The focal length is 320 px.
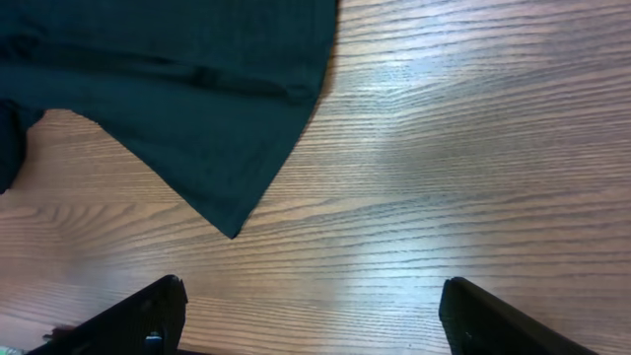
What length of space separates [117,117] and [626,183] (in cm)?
46.9

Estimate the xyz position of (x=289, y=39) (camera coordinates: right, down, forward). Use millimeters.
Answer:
(-20, -118, 275)

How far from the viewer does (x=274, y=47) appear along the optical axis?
11.09 inches

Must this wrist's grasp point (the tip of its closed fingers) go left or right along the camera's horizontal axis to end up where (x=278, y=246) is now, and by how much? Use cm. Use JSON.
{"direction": "left", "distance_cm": 3.5}

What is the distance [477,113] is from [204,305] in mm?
363

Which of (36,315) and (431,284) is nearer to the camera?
(431,284)

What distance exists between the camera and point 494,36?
228 mm

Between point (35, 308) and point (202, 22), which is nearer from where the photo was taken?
point (202, 22)

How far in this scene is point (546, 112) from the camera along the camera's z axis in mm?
229

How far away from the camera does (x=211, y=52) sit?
30.4 cm

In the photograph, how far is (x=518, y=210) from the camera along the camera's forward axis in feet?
0.824

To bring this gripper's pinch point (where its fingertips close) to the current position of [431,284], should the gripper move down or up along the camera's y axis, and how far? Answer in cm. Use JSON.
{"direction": "down", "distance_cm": 6.4}

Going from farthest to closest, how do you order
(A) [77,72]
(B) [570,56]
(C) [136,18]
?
(A) [77,72], (C) [136,18], (B) [570,56]

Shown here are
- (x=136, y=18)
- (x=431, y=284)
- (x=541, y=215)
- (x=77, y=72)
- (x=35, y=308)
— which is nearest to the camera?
(x=541, y=215)

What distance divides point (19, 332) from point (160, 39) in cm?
59.7

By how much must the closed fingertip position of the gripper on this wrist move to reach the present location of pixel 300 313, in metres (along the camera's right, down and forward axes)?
(-0.013, 0.114, 0.251)

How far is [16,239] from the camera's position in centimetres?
49.0

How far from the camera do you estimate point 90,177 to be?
403 millimetres

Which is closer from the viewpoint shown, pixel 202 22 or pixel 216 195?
pixel 202 22

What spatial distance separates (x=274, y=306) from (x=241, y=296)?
0.043 meters

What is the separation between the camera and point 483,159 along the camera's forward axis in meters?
0.250

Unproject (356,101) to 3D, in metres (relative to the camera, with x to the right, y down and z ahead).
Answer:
(0.037, -0.064, 0.271)

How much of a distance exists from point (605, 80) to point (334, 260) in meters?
0.252

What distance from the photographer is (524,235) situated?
0.254 metres

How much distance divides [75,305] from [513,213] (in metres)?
0.594

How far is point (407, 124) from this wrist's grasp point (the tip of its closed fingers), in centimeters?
20.1

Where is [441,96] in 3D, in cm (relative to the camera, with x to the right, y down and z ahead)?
(10.0, -6.3, 24.9)
